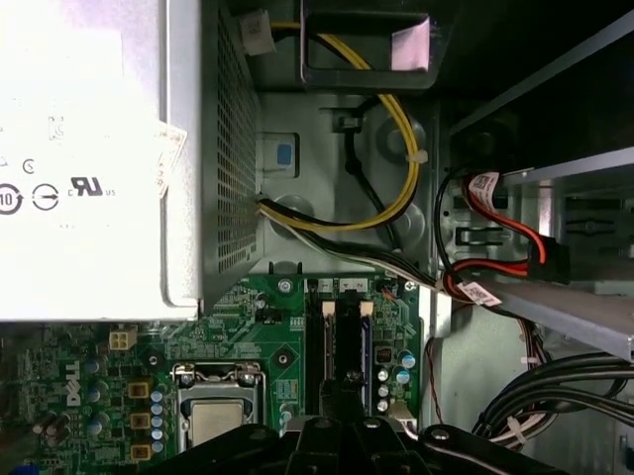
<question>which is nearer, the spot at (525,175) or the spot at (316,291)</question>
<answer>The spot at (525,175)</answer>
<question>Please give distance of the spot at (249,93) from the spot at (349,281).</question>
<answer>Approx. 11.7 cm</answer>
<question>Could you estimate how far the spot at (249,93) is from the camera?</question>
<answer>Approx. 16.9 cm</answer>
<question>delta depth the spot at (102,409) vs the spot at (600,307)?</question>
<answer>Approx. 10.0 cm</answer>
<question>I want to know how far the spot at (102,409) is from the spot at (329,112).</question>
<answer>Approx. 22.1 cm</answer>
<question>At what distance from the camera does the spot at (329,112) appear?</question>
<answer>Approx. 23.6 cm</answer>
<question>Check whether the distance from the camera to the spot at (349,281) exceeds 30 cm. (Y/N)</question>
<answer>N</answer>
